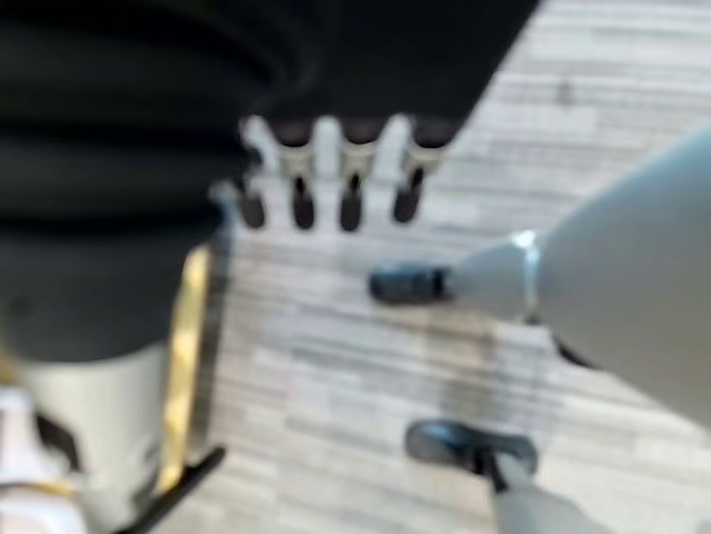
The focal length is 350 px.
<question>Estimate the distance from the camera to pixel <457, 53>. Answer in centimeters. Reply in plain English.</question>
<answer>The camera's distance to pixel <457, 53> comes out to 7.3cm.</answer>
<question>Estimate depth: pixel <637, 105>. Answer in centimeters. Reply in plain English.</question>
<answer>Relative to the camera, pixel <637, 105> sits at a depth of 48.8cm.</answer>
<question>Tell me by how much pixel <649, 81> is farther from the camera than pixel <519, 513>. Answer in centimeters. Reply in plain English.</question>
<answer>The front-to-back separation from pixel <519, 513> back to pixel <649, 81> is 15.6cm.</answer>
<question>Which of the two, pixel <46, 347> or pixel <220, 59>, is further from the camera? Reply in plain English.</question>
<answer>In terms of distance to the camera, between pixel <46, 347> and pixel <220, 59> the larger belongs to pixel <46, 347>.</answer>
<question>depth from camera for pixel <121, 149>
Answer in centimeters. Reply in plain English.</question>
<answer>The camera's distance to pixel <121, 149> comes out to 6.3cm.</answer>
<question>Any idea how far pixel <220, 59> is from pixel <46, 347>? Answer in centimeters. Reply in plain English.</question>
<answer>The straight-line distance between pixel <220, 59> and pixel <46, 347> is 7.3cm.</answer>
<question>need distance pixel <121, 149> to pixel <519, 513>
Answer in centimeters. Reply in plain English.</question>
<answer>The real-world distance between pixel <121, 149> and pixel <519, 513> is approximately 41.3cm.</answer>
